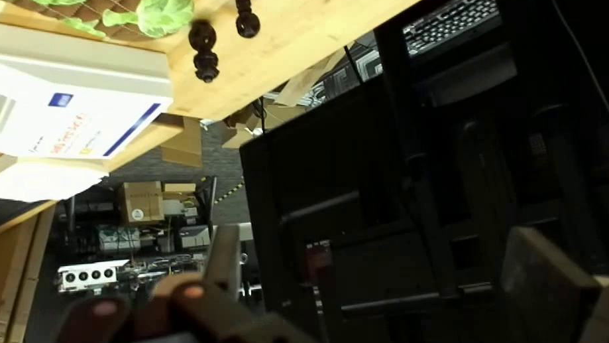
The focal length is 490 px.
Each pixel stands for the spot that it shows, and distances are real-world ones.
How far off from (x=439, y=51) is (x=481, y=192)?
293 mm

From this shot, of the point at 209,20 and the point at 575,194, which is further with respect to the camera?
the point at 575,194

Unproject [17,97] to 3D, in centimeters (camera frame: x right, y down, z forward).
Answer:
(-30.2, -7.7, 50.1)

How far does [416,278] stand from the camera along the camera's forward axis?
1.056 m

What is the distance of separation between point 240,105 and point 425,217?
47.9cm

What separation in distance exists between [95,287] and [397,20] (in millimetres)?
3981

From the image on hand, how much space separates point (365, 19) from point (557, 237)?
0.533 metres

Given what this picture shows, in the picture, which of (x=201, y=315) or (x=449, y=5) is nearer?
(x=201, y=315)

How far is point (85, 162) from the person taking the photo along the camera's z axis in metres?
0.782

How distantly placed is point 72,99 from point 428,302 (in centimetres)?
81.0

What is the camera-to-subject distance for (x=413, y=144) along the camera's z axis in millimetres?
1006

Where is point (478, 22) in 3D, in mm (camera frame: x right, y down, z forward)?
(331, -284, 957)

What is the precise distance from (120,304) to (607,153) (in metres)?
0.910

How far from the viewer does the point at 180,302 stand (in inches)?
4.21

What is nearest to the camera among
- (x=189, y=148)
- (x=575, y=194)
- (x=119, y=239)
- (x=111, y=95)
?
(x=111, y=95)

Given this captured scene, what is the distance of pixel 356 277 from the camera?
118.7 cm

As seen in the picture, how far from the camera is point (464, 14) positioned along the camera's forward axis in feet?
3.208

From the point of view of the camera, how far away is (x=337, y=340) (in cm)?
122.6

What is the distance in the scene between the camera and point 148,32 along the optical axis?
47.2 cm

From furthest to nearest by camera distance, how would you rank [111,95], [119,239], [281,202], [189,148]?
[119,239]
[189,148]
[281,202]
[111,95]

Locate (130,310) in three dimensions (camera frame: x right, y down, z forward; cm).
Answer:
(-3.8, 3.1, 10.5)

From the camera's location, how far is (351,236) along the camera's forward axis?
3.950 ft

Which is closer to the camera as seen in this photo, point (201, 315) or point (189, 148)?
point (201, 315)
